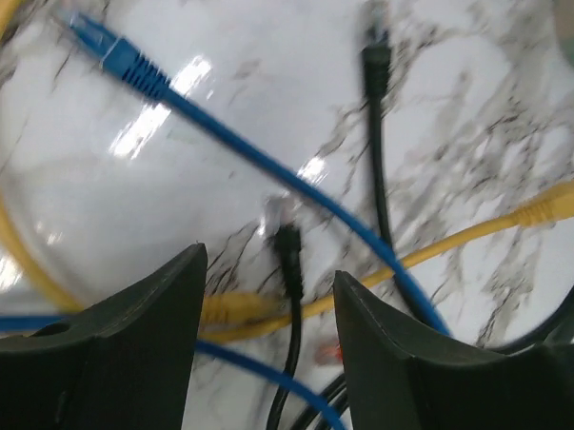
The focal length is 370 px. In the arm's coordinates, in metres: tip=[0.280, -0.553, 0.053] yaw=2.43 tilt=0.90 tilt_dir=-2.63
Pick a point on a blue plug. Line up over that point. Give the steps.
Blue plug: pixel (111, 53)
Where the gripper would land: (253, 272)
Offset right in the picture: about -0.056 m
Offset up in the picture: about 0.082 m
Picture right, in the arm's axes = (cos(yaw), sin(yaw)) = (cos(2.43), sin(2.43)) = (-0.757, 0.653)
Picture up, in the arm's axes = (-sin(yaw), cos(yaw)) = (-0.653, -0.757)
Move = offset right * picture right + offset up * picture up = -0.056 * (-0.757, 0.653) + 0.082 * (-0.653, -0.757) = (-0.011, -0.099) m
New position = tip + move = (0.280, -0.553) + (-0.011, -0.099) = (0.269, -0.652) m
Distance to move = sqrt((-0.011)^2 + (-0.099)^2) = 0.100 m
Lined up before the move (within 0.02 m)? 0.100 >= 0.02, so no
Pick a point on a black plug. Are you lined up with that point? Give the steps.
Black plug: pixel (287, 243)
Where the gripper would land: (253, 272)
Offset right in the picture: about 0.014 m
Offset up in the picture: about 0.013 m
Picture right, in the arm's axes = (cos(yaw), sin(yaw)) = (cos(2.43), sin(2.43)) = (-0.757, 0.653)
Picture up, in the arm's axes = (-sin(yaw), cos(yaw)) = (-0.653, -0.757)
Move = offset right * picture right + offset up * picture up = 0.014 * (-0.757, 0.653) + 0.013 * (-0.653, -0.757) = (-0.019, -0.001) m
New position = tip + move = (0.280, -0.553) + (-0.019, -0.001) = (0.261, -0.554) m
Distance to move = sqrt((-0.019)^2 + (-0.001)^2) = 0.019 m
Lined up (within 0.02 m)? 0.019 < 0.02, so yes
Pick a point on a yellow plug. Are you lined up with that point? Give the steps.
Yellow plug: pixel (559, 201)
Where the gripper would land: (253, 272)
Offset right in the picture: about 0.190 m
Offset up in the picture: about 0.033 m
Picture right, in the arm's axes = (cos(yaw), sin(yaw)) = (cos(2.43), sin(2.43)) = (-0.757, 0.653)
Picture up, in the arm's axes = (-sin(yaw), cos(yaw)) = (-0.653, -0.757)
Move = offset right * picture right + offset up * picture up = 0.190 * (-0.757, 0.653) + 0.033 * (-0.653, -0.757) = (-0.165, 0.099) m
New position = tip + move = (0.280, -0.553) + (-0.165, 0.099) = (0.115, -0.454) m
Distance to move = sqrt((-0.165)^2 + 0.099^2) = 0.192 m
Lined up (within 0.02 m)? 0.192 >= 0.02, so no
